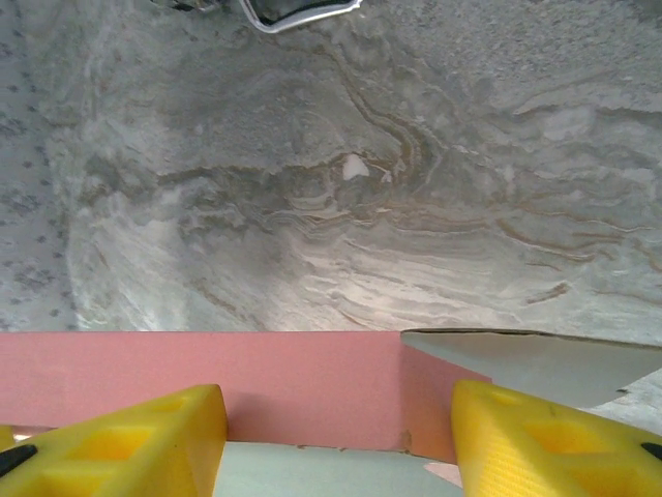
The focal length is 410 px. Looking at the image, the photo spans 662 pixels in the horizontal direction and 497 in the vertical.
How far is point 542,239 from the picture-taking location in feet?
0.735

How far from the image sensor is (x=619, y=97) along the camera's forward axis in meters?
0.196

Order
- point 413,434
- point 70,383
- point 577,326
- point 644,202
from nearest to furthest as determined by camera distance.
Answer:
point 413,434, point 70,383, point 644,202, point 577,326

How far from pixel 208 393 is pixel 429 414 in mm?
49

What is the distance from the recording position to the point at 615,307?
0.208m

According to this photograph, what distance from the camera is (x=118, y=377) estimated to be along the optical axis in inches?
4.32

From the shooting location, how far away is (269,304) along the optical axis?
0.358 meters

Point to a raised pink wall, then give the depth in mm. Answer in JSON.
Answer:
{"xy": [155, 362], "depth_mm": 110}

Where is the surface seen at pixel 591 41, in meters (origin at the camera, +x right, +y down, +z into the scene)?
(0.129, -0.103, 0.200)

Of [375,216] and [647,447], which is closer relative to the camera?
[647,447]

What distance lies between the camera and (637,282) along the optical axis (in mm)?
201

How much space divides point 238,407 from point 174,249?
0.369 meters

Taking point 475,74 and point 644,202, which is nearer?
point 644,202

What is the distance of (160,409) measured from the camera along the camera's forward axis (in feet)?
0.257

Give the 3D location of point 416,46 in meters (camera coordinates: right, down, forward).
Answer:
(0.053, -0.127, 0.251)

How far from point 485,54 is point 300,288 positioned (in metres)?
0.211

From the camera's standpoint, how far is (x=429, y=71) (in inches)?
9.79

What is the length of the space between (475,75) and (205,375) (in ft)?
0.719
